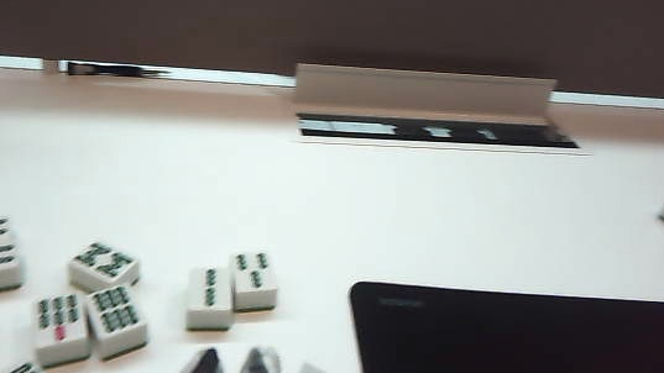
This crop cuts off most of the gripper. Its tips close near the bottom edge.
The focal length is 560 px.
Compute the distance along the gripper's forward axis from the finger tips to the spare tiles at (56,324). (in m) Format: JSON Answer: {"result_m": 0.204}
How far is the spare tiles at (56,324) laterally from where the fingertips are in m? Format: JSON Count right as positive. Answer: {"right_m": -0.146}
